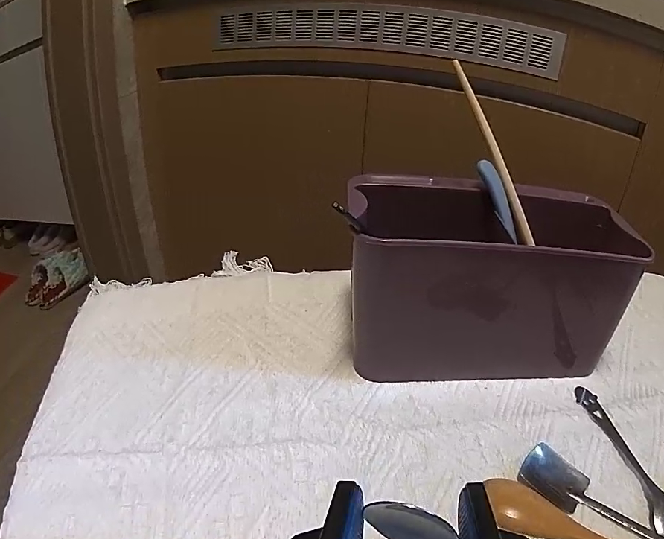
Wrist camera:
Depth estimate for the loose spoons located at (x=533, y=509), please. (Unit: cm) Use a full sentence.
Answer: Relative to the camera, the loose spoons located at (x=533, y=509) sits at a depth of 19.8 centimetres.
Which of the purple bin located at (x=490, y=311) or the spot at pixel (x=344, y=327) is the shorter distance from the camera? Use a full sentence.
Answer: When the purple bin located at (x=490, y=311) and the spot at pixel (x=344, y=327) are compared by distance to the camera, the closer is the purple bin located at (x=490, y=311).
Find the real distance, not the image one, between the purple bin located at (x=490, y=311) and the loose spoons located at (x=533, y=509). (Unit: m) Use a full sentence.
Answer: The distance from the purple bin located at (x=490, y=311) to the loose spoons located at (x=533, y=509) is 0.117 metres.
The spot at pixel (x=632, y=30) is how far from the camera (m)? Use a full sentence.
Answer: The range from the camera to the spot at pixel (x=632, y=30) is 0.518 metres.
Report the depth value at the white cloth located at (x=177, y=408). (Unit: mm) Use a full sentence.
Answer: The camera sees the white cloth located at (x=177, y=408) at a depth of 275 millimetres.
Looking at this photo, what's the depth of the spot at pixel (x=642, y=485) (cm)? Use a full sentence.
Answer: Seen from the camera, the spot at pixel (x=642, y=485) lies at a depth of 21.0 centimetres.
